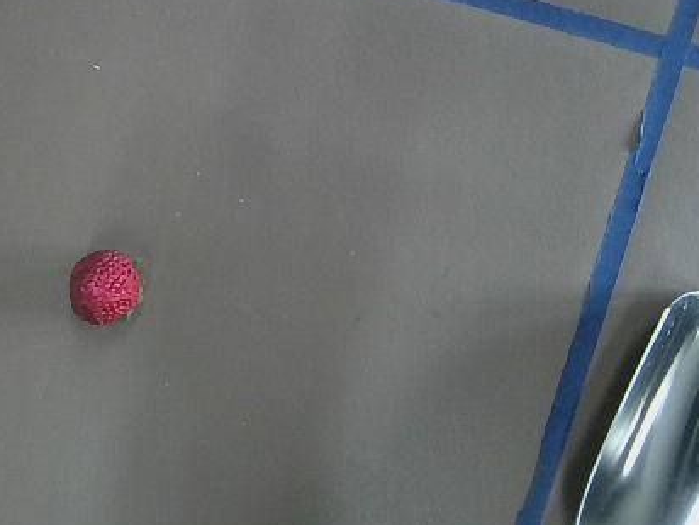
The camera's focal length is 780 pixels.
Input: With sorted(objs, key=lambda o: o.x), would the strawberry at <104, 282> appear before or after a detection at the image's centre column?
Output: before
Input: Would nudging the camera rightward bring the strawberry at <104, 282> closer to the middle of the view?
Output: no
